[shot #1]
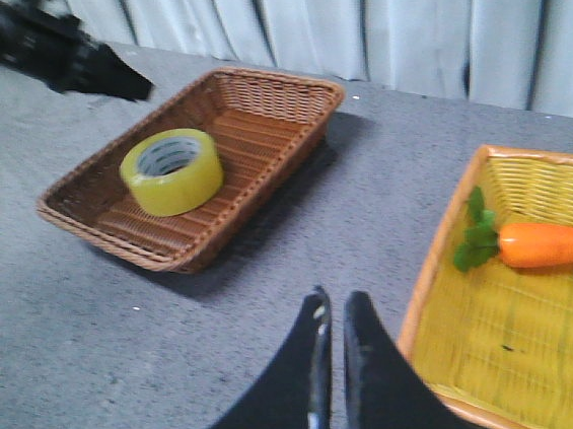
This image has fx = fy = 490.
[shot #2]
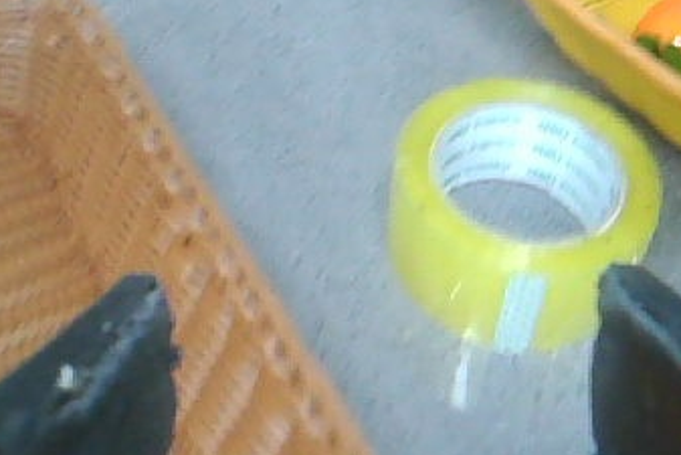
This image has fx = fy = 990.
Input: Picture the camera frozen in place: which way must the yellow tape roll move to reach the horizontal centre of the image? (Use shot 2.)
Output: Left
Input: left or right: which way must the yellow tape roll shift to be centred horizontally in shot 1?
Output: Right
